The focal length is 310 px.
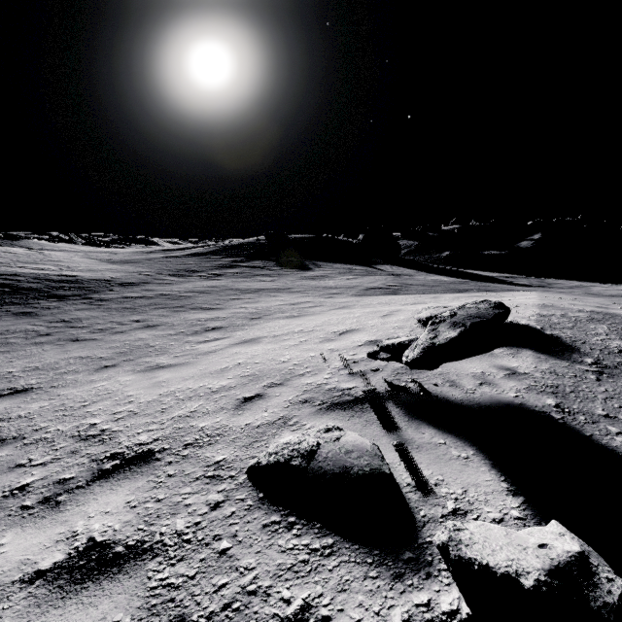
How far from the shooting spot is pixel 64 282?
15547 mm

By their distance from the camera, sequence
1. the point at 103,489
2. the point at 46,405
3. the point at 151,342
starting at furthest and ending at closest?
1. the point at 151,342
2. the point at 46,405
3. the point at 103,489

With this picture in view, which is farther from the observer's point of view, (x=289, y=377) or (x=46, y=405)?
(x=46, y=405)

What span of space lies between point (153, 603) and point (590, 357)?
15.3 ft

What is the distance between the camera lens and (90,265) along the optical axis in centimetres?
2183

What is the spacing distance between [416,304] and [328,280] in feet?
29.3

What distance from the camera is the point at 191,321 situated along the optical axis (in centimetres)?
956

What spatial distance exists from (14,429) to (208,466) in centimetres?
327

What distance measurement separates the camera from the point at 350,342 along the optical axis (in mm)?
5281

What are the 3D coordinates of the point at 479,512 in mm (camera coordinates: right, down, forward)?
(971, 1161, 1791)

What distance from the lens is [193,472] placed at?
256 cm

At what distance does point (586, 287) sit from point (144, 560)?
2404 cm

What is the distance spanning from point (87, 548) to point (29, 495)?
113 centimetres

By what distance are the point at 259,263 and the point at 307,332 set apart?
1820 cm

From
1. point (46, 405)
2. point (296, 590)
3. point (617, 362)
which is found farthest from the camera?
point (46, 405)

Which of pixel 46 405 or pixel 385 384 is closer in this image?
pixel 385 384

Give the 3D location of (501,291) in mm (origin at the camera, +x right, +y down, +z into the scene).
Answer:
(8505, -892, 13922)

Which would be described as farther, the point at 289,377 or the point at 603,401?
the point at 289,377

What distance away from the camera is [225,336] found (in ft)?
25.2

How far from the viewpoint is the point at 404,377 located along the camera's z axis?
3648 mm

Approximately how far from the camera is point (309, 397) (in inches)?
140

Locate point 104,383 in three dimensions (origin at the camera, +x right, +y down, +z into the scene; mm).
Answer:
(-3541, 1241, 5332)

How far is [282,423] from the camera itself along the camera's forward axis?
310 centimetres
